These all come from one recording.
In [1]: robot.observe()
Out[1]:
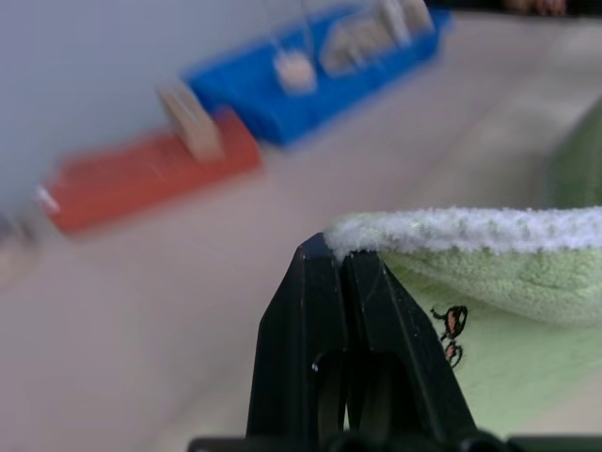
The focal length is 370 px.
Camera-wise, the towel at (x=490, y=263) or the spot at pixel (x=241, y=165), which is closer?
The towel at (x=490, y=263), it seems.

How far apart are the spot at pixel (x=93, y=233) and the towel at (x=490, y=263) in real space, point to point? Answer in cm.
My estimate is 43.6 cm.

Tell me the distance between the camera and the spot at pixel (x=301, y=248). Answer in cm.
Roughly 8.2 cm.

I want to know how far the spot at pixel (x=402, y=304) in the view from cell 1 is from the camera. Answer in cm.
Close to 7.0 cm.

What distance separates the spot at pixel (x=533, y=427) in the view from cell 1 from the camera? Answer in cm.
18.3 cm or so.

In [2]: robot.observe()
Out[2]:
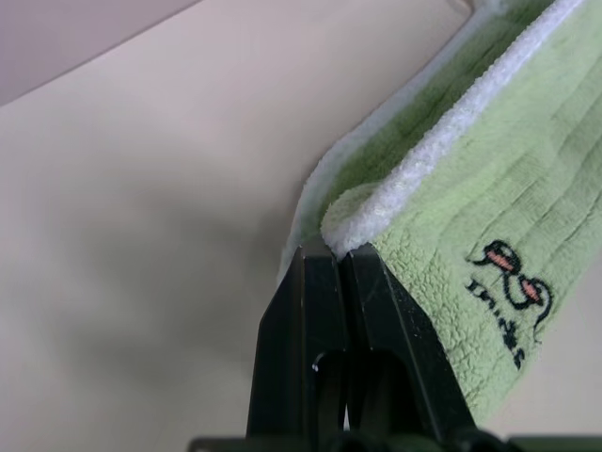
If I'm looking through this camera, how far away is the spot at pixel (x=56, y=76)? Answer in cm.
I'd estimate 18.0 cm.

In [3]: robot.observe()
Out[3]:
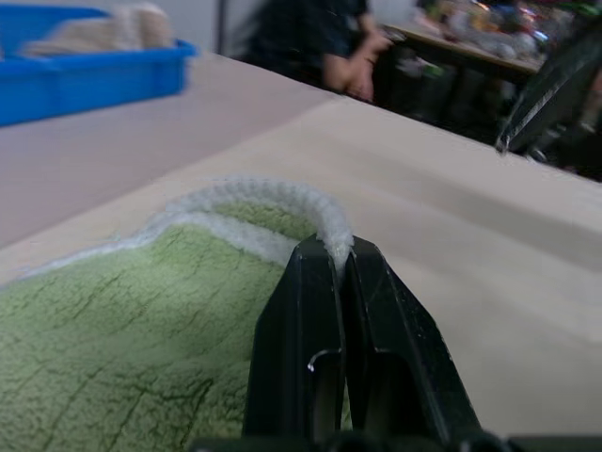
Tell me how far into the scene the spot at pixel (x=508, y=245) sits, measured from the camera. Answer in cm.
Close to 31.8 cm.

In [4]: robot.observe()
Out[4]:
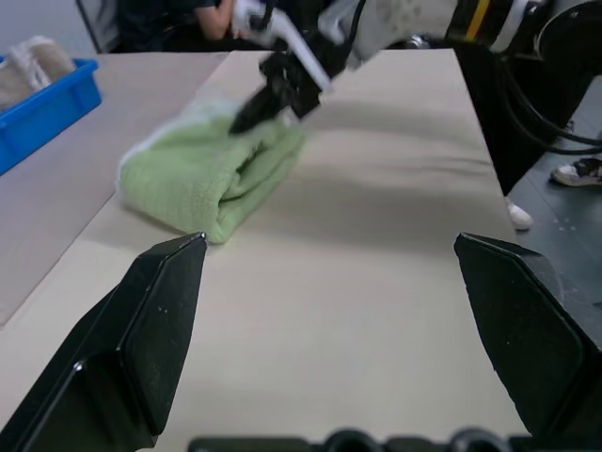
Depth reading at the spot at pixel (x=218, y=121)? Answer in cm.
It's 36.7 cm away.

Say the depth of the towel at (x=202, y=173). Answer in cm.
Estimated at 30.5 cm.

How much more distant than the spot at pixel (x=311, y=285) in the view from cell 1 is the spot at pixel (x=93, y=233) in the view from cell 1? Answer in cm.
34.9 cm behind.

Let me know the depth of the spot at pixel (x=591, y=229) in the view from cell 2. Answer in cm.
It's about 14.1 cm away.

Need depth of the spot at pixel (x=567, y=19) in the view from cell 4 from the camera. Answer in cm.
It's roughly 25.9 cm from the lens.

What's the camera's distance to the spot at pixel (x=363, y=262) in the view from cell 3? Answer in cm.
About 7.5 cm from the camera.

